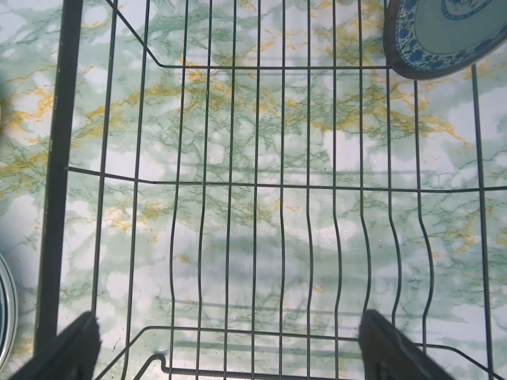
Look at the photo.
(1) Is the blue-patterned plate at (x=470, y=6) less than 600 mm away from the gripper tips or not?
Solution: Yes
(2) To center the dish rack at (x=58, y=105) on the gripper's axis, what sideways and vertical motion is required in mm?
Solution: Left: 95 mm, up: 52 mm
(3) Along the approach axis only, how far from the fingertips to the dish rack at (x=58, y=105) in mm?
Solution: 90 mm
